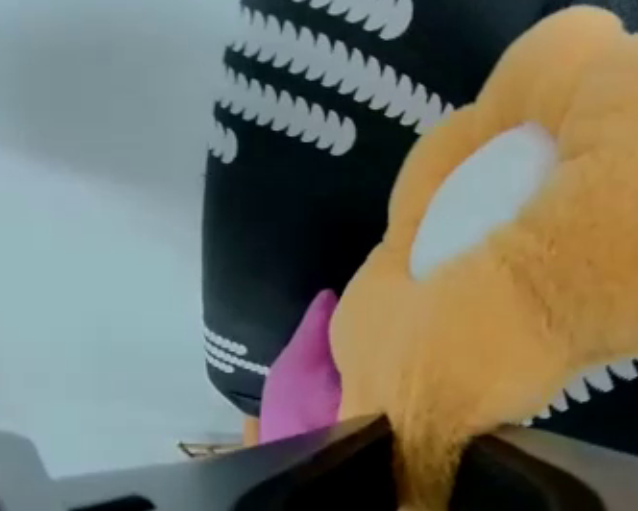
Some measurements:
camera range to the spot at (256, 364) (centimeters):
71.0
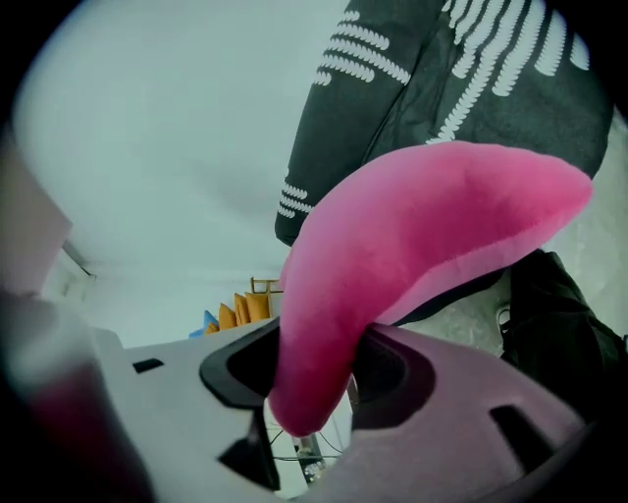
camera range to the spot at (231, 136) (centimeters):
45.6
